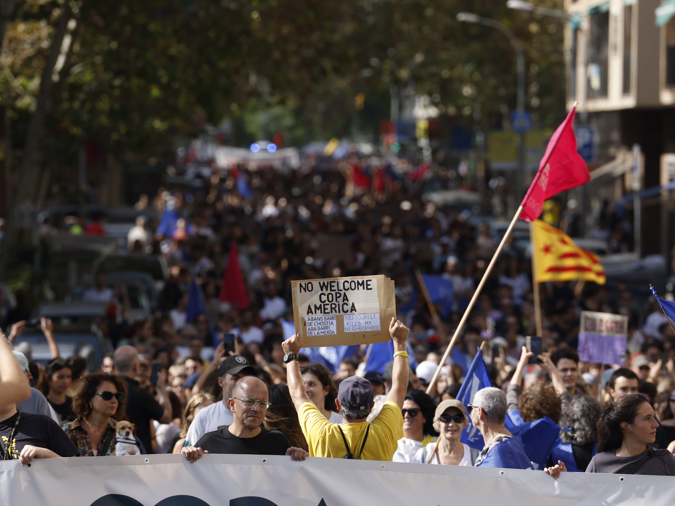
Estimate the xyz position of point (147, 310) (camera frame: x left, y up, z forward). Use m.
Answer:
(3.05, -0.93, 35.45)

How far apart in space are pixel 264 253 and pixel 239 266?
30.3 feet

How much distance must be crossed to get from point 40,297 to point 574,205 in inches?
1456

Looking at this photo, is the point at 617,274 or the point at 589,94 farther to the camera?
the point at 589,94

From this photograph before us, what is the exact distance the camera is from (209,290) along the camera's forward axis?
3502 centimetres

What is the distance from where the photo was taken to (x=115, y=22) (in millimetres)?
38655

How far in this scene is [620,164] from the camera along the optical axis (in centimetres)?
6230

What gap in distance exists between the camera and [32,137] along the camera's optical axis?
131 ft

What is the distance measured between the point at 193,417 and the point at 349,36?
5326 centimetres

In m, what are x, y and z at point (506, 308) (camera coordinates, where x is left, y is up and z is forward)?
(-2.47, -0.81, 32.35)

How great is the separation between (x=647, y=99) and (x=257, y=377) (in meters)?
43.6

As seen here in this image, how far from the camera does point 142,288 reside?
3648cm

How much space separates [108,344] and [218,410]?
1480cm

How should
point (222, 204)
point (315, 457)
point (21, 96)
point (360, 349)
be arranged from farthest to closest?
point (222, 204), point (21, 96), point (360, 349), point (315, 457)

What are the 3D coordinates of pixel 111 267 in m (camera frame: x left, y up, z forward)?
(3.99, -0.25, 39.04)

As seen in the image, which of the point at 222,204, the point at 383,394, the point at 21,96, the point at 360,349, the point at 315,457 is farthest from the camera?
the point at 222,204

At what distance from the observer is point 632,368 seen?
20.3m

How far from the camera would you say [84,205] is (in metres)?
73.5

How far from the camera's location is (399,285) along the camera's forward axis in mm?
34785

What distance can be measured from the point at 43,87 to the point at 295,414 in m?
27.4

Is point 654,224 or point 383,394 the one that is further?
point 654,224

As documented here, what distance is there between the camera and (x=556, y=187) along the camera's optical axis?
17.9m

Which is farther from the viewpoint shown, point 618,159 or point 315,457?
point 618,159
